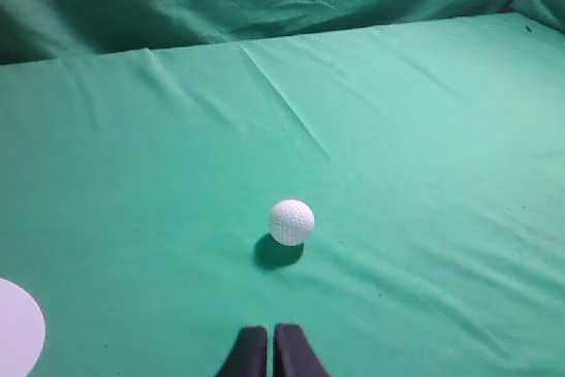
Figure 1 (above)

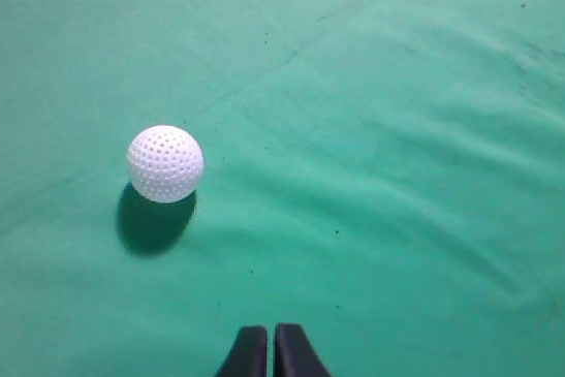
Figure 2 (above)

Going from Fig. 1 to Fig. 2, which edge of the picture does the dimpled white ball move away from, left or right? right
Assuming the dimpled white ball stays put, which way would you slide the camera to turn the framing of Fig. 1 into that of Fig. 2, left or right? right
